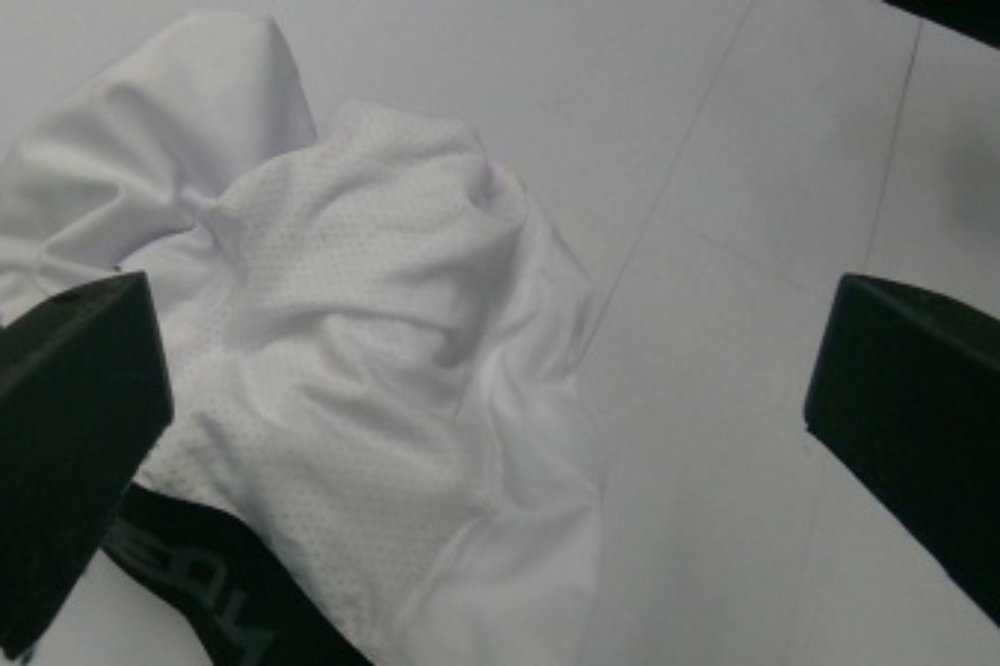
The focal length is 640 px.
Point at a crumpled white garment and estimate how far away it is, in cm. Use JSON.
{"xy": [368, 368], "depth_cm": 14.8}
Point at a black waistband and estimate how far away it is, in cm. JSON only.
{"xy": [232, 634], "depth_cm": 14.3}
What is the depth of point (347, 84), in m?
0.274
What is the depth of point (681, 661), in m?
0.184
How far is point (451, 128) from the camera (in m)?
0.179
